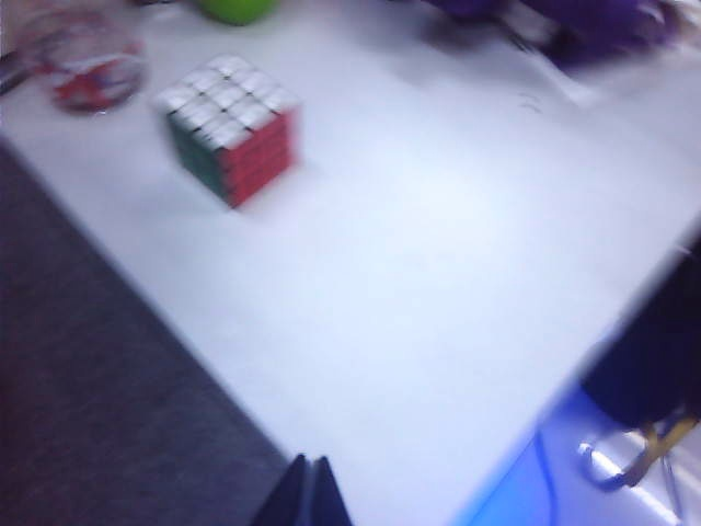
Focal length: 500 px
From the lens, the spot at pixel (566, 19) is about 14 inches away.
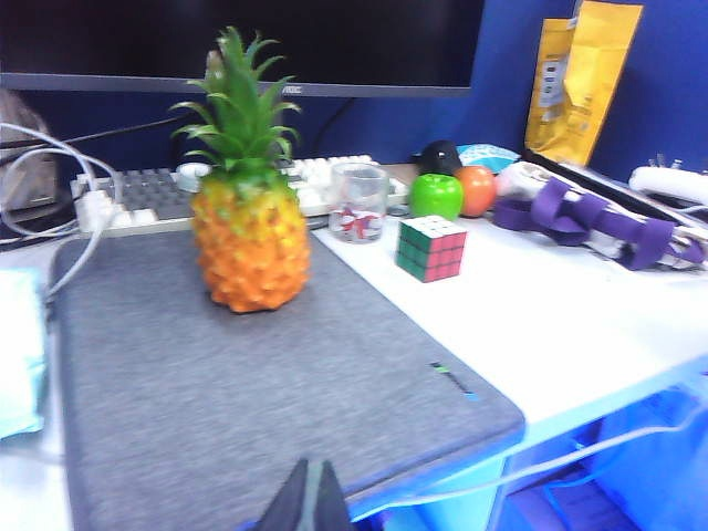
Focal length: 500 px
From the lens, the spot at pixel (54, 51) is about 20 inches away.
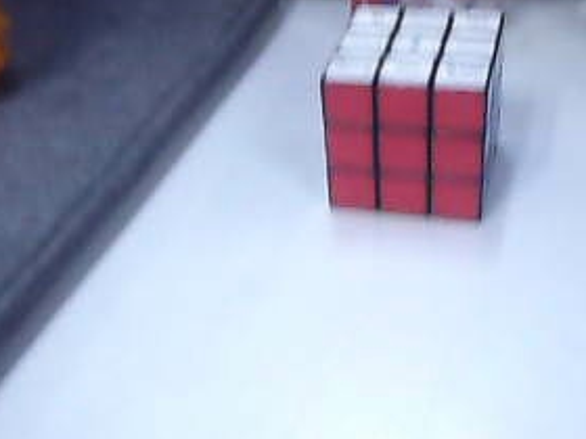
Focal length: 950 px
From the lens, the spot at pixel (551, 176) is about 14 inches away.
